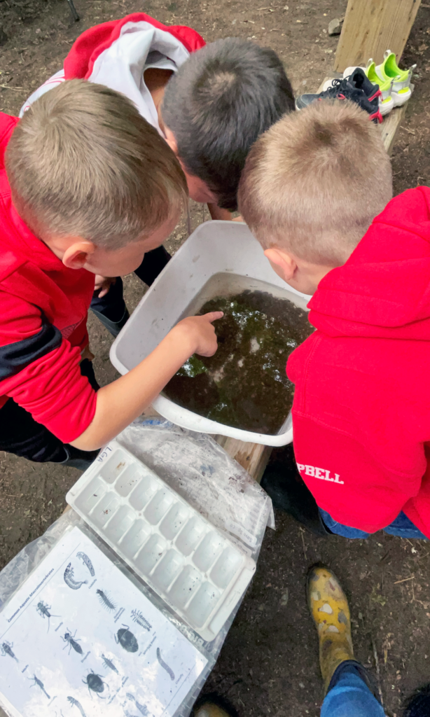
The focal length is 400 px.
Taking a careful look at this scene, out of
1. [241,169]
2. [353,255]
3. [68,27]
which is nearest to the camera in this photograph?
[353,255]

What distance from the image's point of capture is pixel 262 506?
92cm

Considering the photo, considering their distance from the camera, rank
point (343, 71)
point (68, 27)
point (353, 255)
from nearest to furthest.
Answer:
point (353, 255) < point (343, 71) < point (68, 27)

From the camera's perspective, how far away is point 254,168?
72cm

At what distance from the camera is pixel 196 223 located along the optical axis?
1.70 m

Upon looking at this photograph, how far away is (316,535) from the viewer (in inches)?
49.8

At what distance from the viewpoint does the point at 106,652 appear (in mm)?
763

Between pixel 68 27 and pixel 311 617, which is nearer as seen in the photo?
pixel 311 617

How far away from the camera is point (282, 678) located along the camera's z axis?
1.12 metres

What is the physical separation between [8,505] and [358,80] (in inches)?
70.0

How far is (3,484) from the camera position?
54.0 inches

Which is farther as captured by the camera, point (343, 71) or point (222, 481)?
point (343, 71)

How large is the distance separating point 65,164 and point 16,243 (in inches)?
6.1

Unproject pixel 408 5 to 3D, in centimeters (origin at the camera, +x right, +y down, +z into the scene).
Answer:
(68, -124, 142)

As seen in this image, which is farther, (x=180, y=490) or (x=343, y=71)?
(x=343, y=71)

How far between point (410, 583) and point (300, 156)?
47.8 inches

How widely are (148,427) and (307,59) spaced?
6.37 feet

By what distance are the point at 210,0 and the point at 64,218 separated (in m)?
2.26

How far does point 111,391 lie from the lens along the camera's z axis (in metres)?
0.74

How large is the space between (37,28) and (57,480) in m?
2.30

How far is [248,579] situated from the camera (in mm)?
817

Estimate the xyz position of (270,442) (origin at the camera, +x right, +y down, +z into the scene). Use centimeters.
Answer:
(11, 16, 79)

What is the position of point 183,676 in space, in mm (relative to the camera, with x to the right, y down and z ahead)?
(-59, 593, 751)
